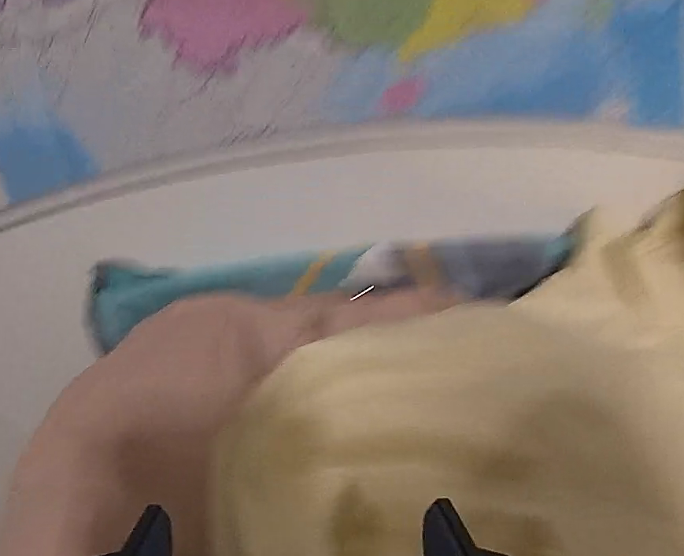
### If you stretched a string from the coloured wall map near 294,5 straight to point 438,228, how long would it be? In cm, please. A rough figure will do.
22

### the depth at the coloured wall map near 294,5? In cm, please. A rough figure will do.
31

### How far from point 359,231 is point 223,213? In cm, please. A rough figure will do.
12

